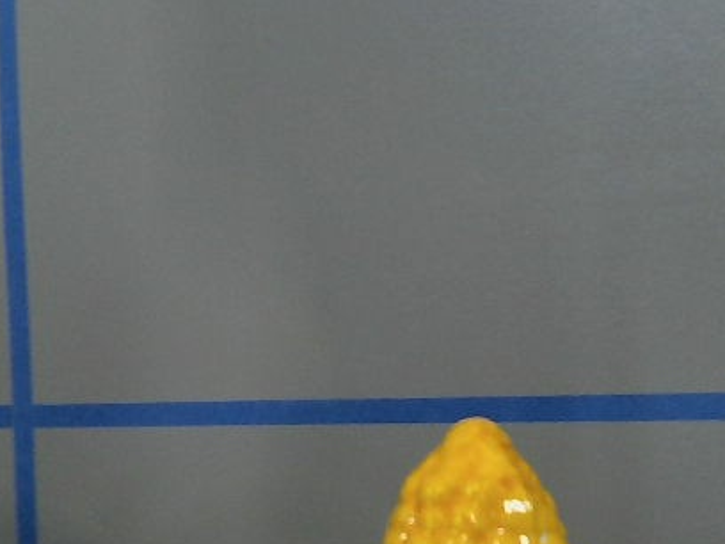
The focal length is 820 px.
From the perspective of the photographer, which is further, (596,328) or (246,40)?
(246,40)

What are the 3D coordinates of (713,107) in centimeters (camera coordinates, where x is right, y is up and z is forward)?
(12.9, 6.1, 29.8)

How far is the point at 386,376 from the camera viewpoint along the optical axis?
0.323 metres

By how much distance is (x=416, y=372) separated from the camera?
32.0 centimetres

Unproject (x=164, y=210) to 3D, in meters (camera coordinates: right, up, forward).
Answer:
(-0.083, 0.026, 0.348)

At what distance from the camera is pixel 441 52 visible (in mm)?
322

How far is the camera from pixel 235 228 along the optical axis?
1.117ft

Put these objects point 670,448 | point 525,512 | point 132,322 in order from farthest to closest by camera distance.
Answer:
point 132,322 > point 670,448 > point 525,512

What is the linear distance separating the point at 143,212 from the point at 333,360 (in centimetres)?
10.3

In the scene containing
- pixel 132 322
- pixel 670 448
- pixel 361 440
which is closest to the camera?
pixel 670 448

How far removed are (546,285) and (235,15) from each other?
0.556ft

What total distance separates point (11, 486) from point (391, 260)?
0.194m

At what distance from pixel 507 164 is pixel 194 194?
0.130 metres

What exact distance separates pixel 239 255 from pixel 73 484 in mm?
122

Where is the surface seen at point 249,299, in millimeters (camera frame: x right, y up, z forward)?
(-46, -11, 338)

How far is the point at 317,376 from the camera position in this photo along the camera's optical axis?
33.0 cm

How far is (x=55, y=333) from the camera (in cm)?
35.9

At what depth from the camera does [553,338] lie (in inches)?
12.13

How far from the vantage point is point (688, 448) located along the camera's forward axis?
0.295 metres

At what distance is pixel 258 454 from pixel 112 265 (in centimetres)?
10.1

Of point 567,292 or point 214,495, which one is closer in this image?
point 567,292

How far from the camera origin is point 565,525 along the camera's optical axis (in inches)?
11.99

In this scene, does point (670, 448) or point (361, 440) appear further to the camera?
point (361, 440)
